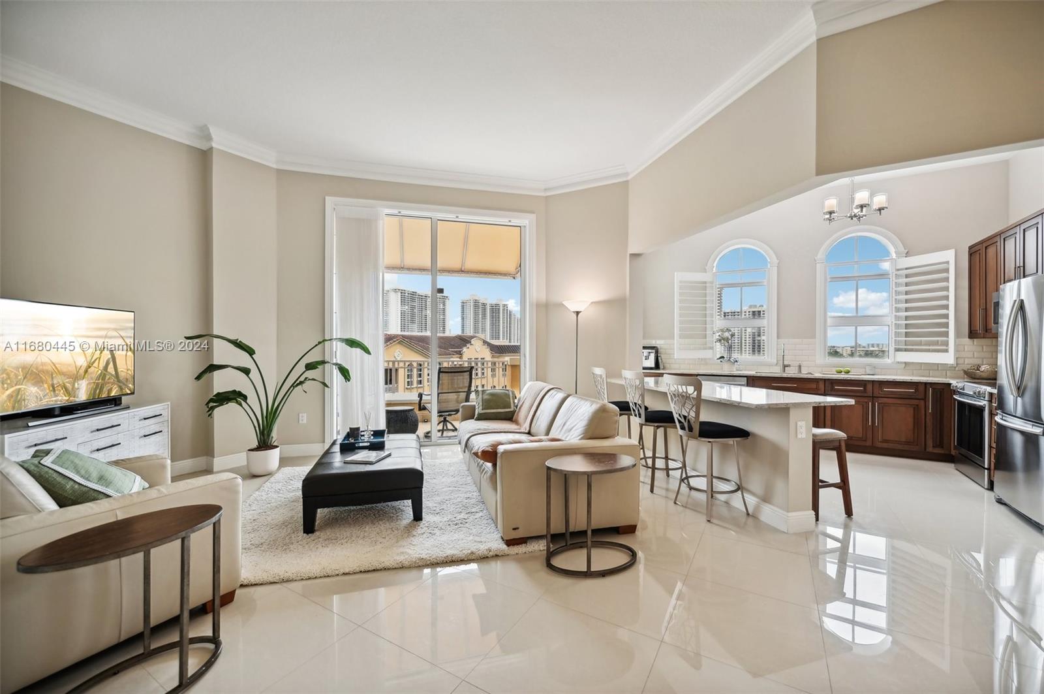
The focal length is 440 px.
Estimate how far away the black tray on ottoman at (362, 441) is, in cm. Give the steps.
Opposite edges: (340, 440), (385, 438)
Real span ~ 37.2 cm
Span in the image = sqrt((385 - 340)**2 + (440 - 438)**2) = 45 px
Depth = focal length * real span / span in the image = 440 * 37.2 / 45 = 363.7 cm
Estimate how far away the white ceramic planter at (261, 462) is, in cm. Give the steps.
Opposite edges: (246, 460), (279, 460)
Real span ~ 32.4 cm
Span in the image = 279 - 246 = 33 px
Depth = focal length * real span / span in the image = 440 * 32.4 / 33 = 432.0 cm
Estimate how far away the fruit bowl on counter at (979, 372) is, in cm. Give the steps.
Opposite edges: (963, 372), (996, 372)
Real span ~ 35.5 cm
Span in the image = 996 - 963 = 33 px
Depth = focal length * real span / span in the image = 440 * 35.5 / 33 = 473.3 cm
